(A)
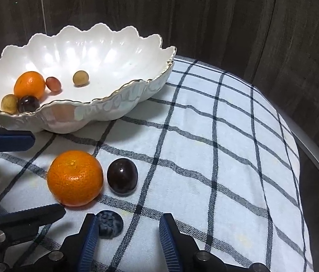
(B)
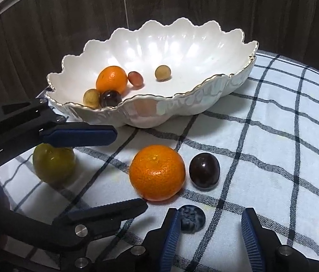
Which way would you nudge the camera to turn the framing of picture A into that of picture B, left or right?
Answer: Left.
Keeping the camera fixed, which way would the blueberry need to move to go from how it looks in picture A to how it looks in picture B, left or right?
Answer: Right.
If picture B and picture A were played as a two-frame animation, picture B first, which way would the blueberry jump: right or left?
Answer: Left.
